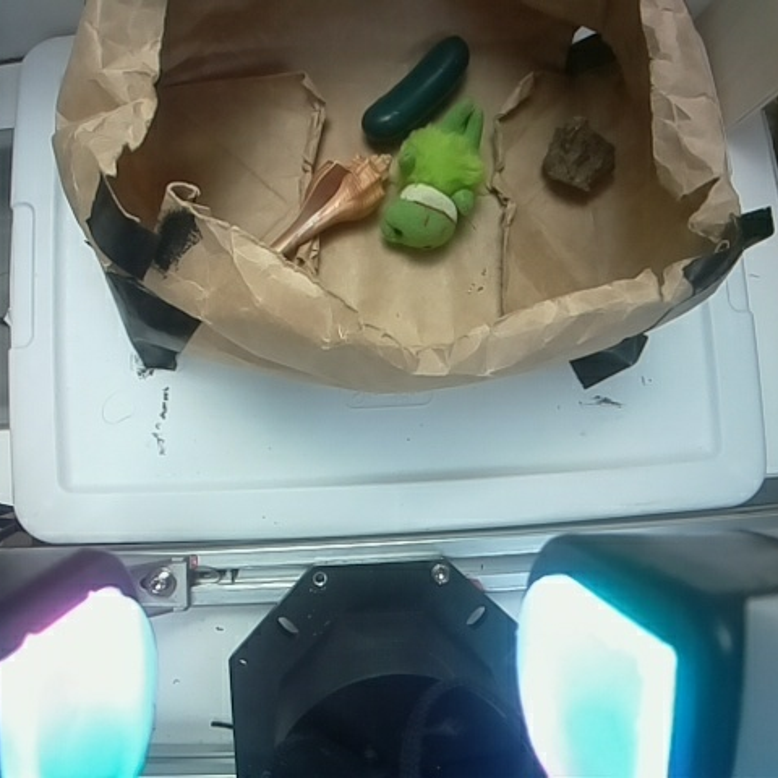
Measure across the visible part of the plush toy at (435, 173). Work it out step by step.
Real size ~ 4.0 cm
Opposite edges: (399, 163), (476, 184)
Apparent size = sqrt((476 - 399)**2 + (184 - 163)**2) = 80 px
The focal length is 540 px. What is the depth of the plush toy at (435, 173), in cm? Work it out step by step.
Depth = focal length * real size / apparent size = 540 * 4.0 / 80 = 27.0 cm
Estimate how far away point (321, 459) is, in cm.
27.9
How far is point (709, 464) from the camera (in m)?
0.274
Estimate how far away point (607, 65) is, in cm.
27.0
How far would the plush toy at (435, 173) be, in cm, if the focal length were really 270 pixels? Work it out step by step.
Depth = focal length * real size / apparent size = 270 * 4.0 / 80 = 13.5 cm
